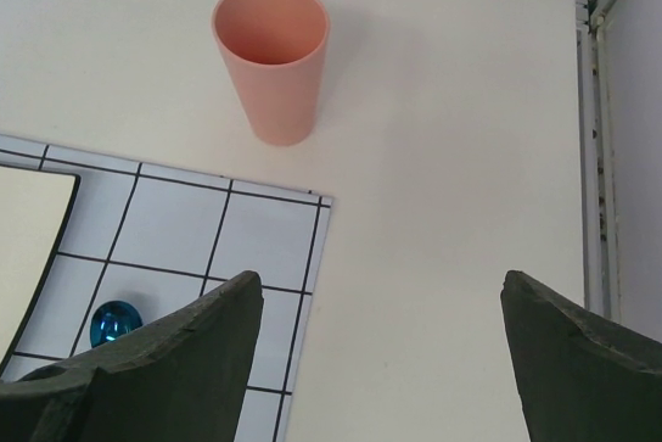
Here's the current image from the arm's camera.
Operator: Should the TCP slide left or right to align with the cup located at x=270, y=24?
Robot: left
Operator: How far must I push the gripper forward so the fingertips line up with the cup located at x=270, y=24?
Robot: approx. 305 millimetres
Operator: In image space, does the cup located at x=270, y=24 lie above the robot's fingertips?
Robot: yes
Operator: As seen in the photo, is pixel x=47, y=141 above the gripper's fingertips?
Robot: yes
